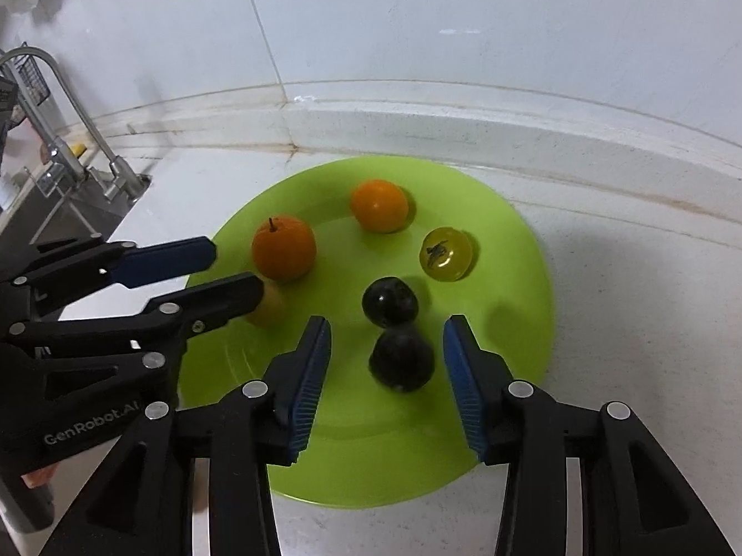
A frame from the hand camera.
If this picture were rotated 90 degrees clockwise, which of the orange at (380,205) or the dark purple fruit at (389,302) would be further left?
The dark purple fruit
If someone viewed this photo upside down, would the orange at (380,205) look higher than the dark purple fruit at (389,302) to them?
No
